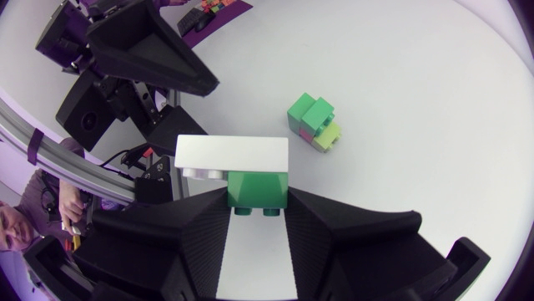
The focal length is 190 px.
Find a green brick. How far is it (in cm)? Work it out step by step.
Location: (259, 186)
Endpoints: (256, 207), (257, 172)
Span in pixels = √((257 − 256)² + (207 − 172)²) = 35 px
Actual span ≈ 1.9 cm
Depth = focal length × actual span / span in pixels = 190 × 1.9 / 35 = 10.3 cm
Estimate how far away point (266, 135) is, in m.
0.283
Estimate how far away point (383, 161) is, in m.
0.189
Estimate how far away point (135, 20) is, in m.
0.080
